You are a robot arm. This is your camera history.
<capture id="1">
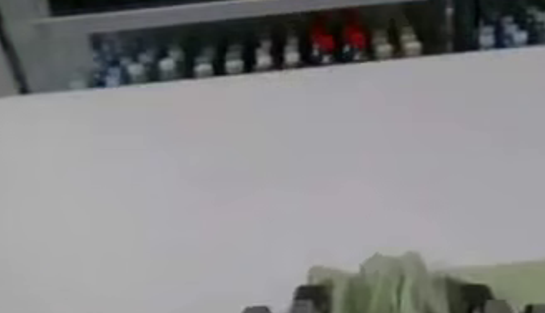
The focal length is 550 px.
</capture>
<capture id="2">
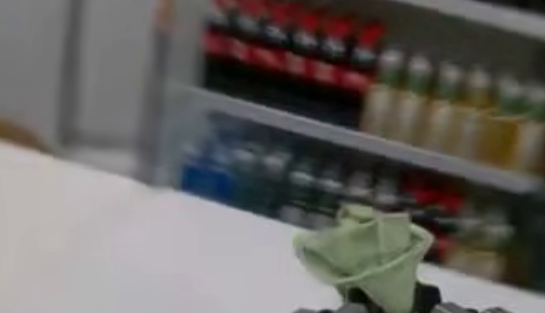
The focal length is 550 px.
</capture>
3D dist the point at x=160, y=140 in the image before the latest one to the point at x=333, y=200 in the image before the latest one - 181 millimetres.
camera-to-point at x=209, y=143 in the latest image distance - 1492 millimetres.
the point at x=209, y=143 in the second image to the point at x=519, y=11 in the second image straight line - 840 millimetres.
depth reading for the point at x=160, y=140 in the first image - 487 millimetres.
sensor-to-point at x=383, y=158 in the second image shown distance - 1539 millimetres.
